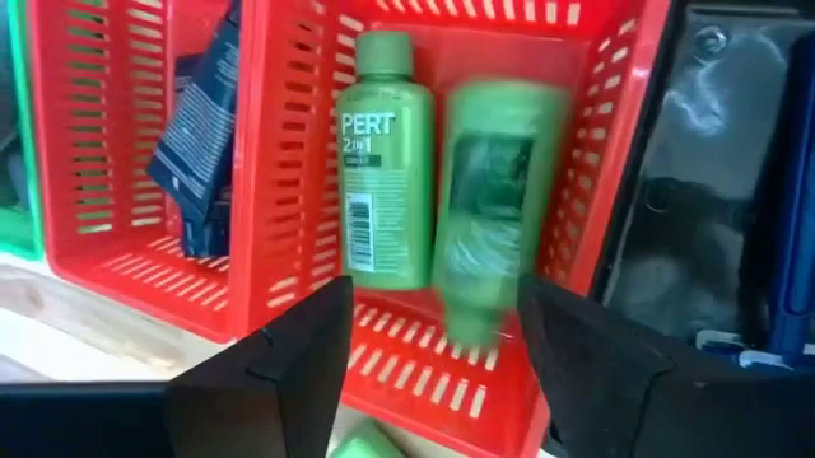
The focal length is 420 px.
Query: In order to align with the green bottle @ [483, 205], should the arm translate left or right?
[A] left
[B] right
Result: [B] right
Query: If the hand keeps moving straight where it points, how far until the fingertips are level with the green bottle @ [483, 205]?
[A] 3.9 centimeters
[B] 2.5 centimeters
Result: [A] 3.9 centimeters
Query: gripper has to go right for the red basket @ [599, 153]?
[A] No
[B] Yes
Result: [B] Yes
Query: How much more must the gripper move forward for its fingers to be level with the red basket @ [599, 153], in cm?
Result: 1.2 centimeters
